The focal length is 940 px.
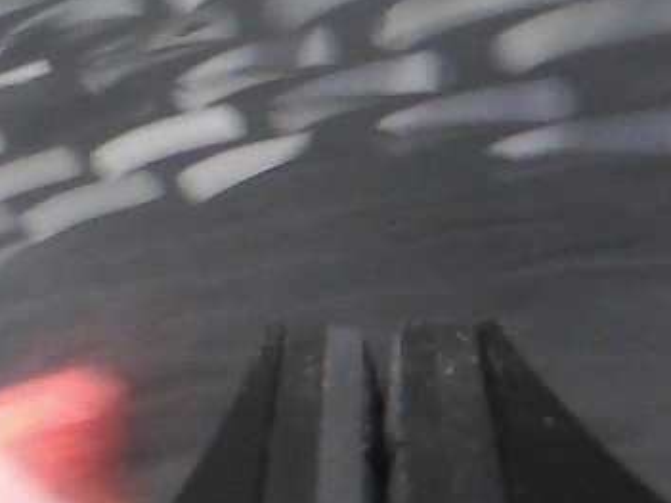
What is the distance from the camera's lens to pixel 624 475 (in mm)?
81

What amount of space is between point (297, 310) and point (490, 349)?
0.062 metres

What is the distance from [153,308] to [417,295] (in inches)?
2.09

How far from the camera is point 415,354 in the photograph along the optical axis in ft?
0.338

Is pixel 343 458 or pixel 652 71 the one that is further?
pixel 652 71

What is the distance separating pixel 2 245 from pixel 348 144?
8.0 cm

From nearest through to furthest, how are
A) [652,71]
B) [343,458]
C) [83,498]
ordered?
[343,458] → [652,71] → [83,498]

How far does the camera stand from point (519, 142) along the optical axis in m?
0.129

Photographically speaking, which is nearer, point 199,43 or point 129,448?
point 199,43

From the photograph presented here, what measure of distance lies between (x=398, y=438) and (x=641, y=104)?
0.057 m

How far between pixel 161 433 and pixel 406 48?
9.7 centimetres

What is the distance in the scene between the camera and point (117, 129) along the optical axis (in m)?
0.160

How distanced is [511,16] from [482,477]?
0.063 meters

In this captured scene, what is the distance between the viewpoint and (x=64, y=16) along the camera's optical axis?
0.154 metres

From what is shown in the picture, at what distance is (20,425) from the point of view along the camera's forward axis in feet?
0.610

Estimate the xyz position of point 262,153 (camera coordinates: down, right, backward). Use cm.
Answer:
(-1.5, -1.2, -14.9)

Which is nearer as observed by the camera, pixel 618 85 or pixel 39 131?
pixel 618 85

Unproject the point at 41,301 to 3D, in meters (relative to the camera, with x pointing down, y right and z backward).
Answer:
(0.009, -0.057, -0.188)

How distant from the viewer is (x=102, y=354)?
0.614 ft

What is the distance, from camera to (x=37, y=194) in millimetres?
175

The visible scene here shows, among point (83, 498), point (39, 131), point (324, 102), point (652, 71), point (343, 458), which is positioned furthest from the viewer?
point (83, 498)

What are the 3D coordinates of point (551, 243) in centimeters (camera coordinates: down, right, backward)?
(-0.1, 3.1, -13.4)

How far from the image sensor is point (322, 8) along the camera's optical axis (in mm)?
133
